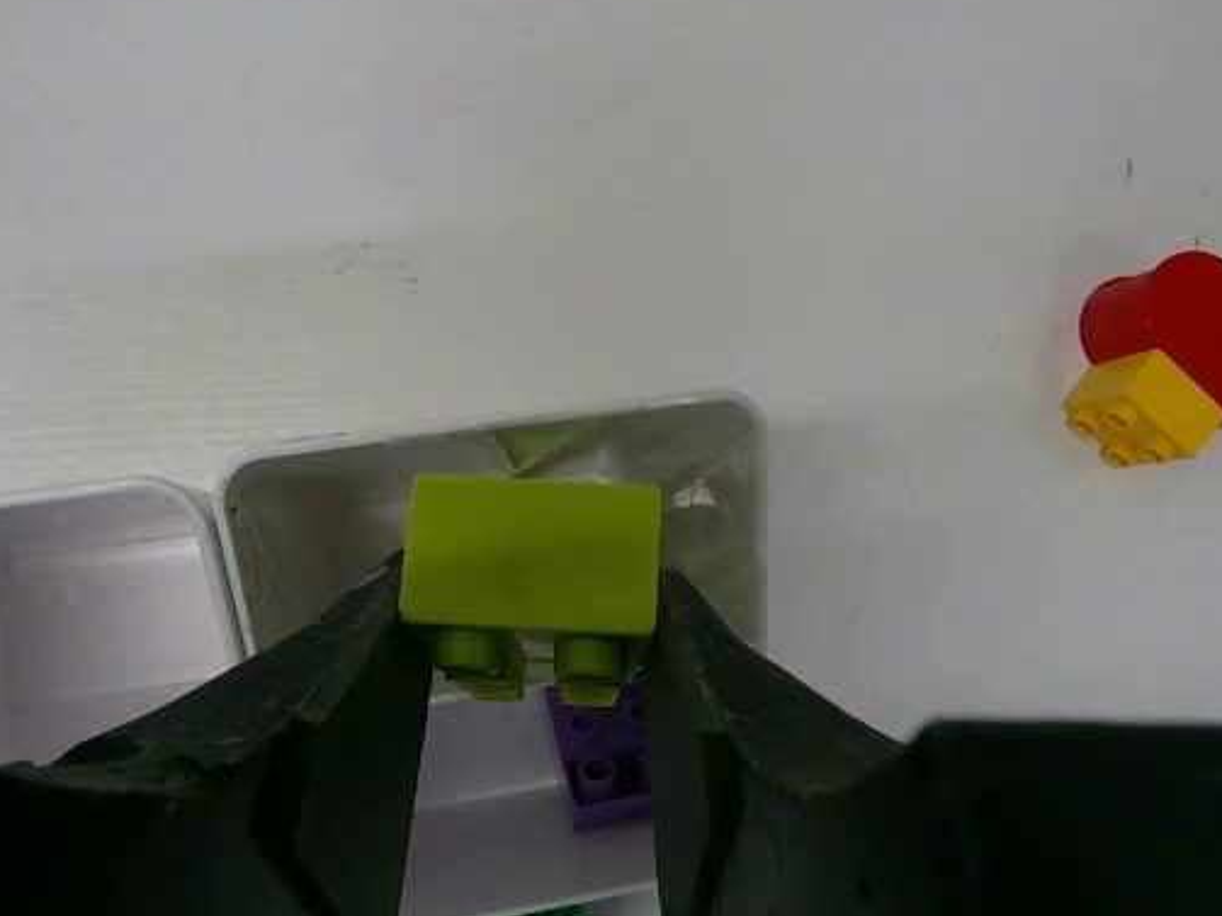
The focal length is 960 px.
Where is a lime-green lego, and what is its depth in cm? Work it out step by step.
Location: (506, 555)
Edge pixels: (406, 549), (656, 561)
Size in the image = sqrt((656 - 406)^2 + (561 - 549)^2) = 250 px
True size ≈ 3.1 cm
Depth = focal length * true size / size in the image = 960 * 3.1 / 250 = 11.9 cm
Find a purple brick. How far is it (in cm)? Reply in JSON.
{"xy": [603, 742], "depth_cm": 25.0}
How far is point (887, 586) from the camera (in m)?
0.311
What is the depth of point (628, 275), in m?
0.306
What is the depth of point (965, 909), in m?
0.031
